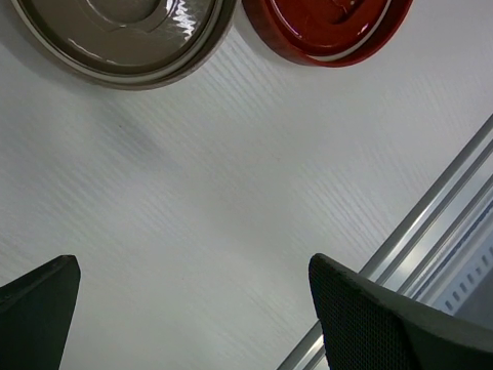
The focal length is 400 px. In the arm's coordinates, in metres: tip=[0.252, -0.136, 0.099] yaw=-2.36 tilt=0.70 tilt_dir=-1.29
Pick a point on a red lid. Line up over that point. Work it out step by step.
Red lid: pixel (320, 15)
Where the gripper would land: (134, 208)
Offset right in the picture ≈ 0.113 m
Offset up in the picture ≈ 0.106 m
Picture right, in the arm's axes = (cos(yaw), sin(yaw)) = (cos(-2.36), sin(-2.36)) = (-0.710, -0.704)
Picture up, in the arm's axes = (-sin(yaw), cos(yaw)) = (0.704, -0.710)
Move = offset right · picture right + offset up · picture up = 0.113 · (-0.710, -0.704) + 0.106 · (0.704, -0.710) = (-0.006, -0.155) m
Target = tip + move = (0.252, -0.136) + (-0.006, -0.155) = (0.246, -0.291) m
Length of the move = √((-0.006)² + (-0.155)²) = 0.155 m
Lined up to begin with (within 0.02 m)? 0.155 ≥ 0.02, so no
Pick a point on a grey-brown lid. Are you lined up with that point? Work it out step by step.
Grey-brown lid: pixel (133, 28)
Where the gripper would land: (134, 208)
Offset right in the picture ≈ 0.002 m
Offset up in the picture ≈ 0.094 m
Picture right, in the arm's axes = (cos(yaw), sin(yaw)) = (cos(-2.36), sin(-2.36)) = (-0.710, -0.704)
Picture up, in the arm's axes = (-sin(yaw), cos(yaw)) = (0.704, -0.710)
Move = offset right · picture right + offset up · picture up = 0.002 · (-0.710, -0.704) + 0.094 · (0.704, -0.710) = (0.065, -0.068) m
Target = tip + move = (0.252, -0.136) + (0.065, -0.068) = (0.317, -0.204) m
Length of the move = √(0.065² + (-0.068)²) = 0.094 m
Lined up (within 0.02 m)? 0.094 ≥ 0.02, so no
